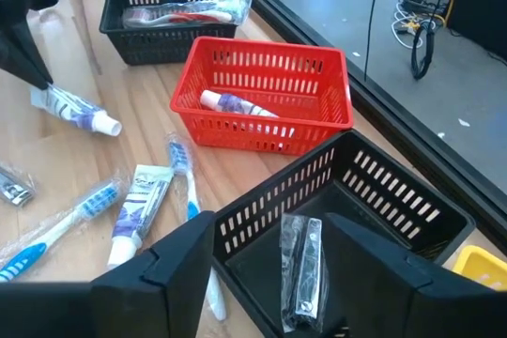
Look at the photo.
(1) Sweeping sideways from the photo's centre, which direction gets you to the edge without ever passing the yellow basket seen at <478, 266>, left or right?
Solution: left
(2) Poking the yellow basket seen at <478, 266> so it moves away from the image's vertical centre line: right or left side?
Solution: left
